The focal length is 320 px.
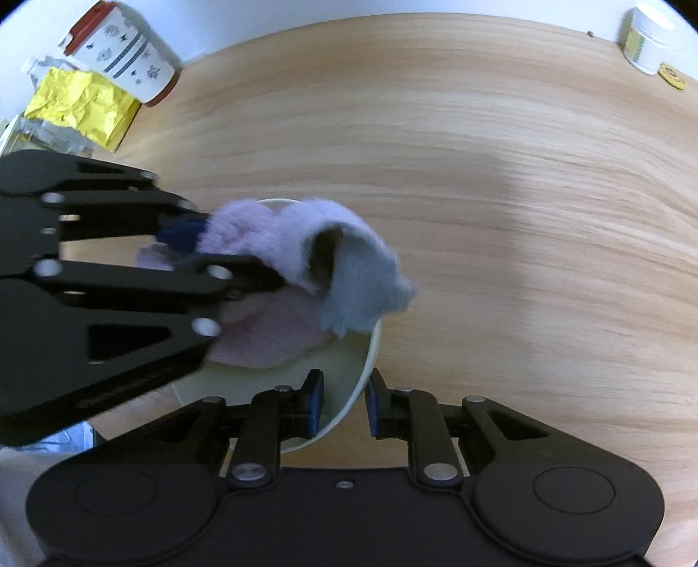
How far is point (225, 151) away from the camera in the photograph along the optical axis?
25.7 centimetres

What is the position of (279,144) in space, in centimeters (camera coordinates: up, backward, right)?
(12.9, -23.8, -5.6)

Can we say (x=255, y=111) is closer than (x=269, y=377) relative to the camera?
No

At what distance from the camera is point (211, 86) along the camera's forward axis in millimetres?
289

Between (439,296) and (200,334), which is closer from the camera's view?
(200,334)

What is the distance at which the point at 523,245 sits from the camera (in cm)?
17.2

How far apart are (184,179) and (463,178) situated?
24.9cm

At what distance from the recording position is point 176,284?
0.327ft

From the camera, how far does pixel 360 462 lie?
183 millimetres

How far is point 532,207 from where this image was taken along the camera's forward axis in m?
0.172

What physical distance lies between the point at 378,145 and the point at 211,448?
0.211 meters

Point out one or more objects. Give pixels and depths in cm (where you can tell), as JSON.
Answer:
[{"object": "wooden table", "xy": [480, 175], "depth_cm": 18.5}, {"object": "glass jar", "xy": [44, 131]}, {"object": "cloth", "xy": [306, 227]}, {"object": "red lid", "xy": [88, 27]}, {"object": "pale cream bowl", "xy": [336, 371]}]

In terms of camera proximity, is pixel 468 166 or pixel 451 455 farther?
pixel 468 166

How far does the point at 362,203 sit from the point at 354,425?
0.140 m

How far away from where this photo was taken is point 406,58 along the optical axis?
0.216m

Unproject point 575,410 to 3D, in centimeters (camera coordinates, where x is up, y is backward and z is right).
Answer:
(-6.2, -14.8, 13.1)

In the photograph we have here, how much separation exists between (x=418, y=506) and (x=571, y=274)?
17.2 centimetres

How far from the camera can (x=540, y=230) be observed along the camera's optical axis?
0.169 m
